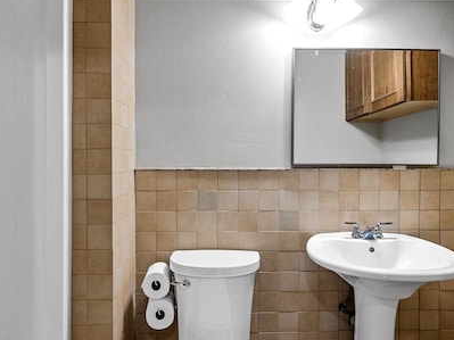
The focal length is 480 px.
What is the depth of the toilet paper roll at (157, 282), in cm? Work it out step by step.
Edge pixels: (156, 262), (155, 299)
True span ≈ 14.4 cm
Span in pixels = sqrt((156 - 155)^2 + (299 - 262)^2) = 37 px
Depth = focal length * true span / span in pixels = 480 * 14.4 / 37 = 186.8 cm
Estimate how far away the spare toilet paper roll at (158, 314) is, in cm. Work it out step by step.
Edge pixels: (160, 298), (160, 330)
True span ≈ 12.9 cm
Span in pixels = 330 - 298 = 32 px
Depth = focal length * true span / span in pixels = 480 * 12.9 / 32 = 193.5 cm
